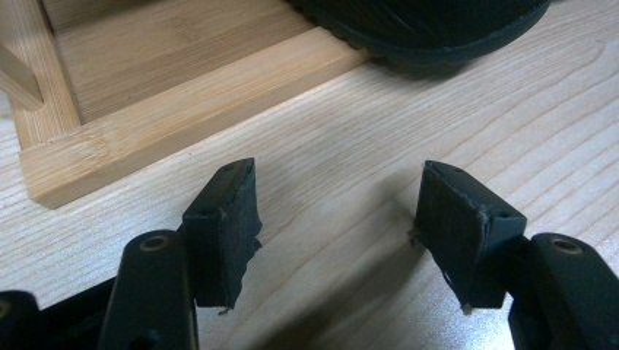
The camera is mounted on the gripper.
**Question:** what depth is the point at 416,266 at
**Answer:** Close to 10.1 cm.

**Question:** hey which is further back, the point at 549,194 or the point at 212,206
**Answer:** It would be the point at 549,194.

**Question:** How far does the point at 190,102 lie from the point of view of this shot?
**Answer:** The camera is 11.5 cm from the point at 190,102.

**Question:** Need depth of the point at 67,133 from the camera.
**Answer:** It's about 10.8 cm away.

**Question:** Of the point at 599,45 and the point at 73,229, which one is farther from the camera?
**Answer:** the point at 599,45

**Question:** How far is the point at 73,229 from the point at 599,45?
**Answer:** About 22.9 cm apart.

